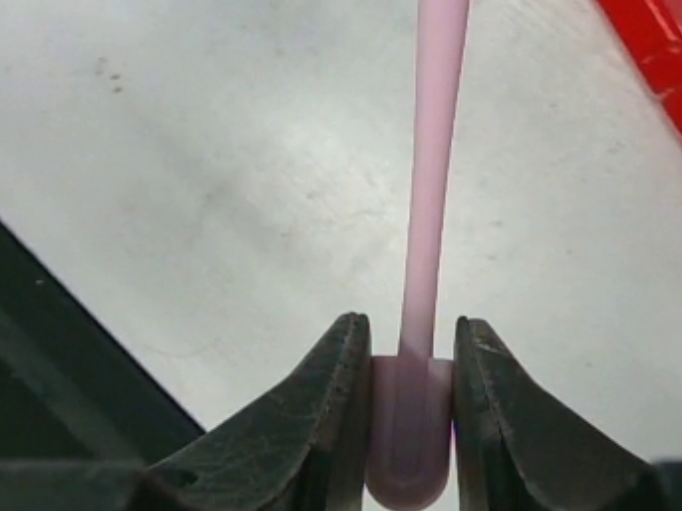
* **the point at x=162, y=108 depth:** 45 centimeters.
* **the point at x=203, y=10 depth (from camera):** 43 centimeters.
* **the point at x=577, y=185 depth value:** 37 centimeters.
* **farther one between the point at x=211, y=424 and the point at x=337, y=8:** The point at x=211, y=424.
* **the point at x=271, y=24 depth from viewpoint:** 42 centimeters.
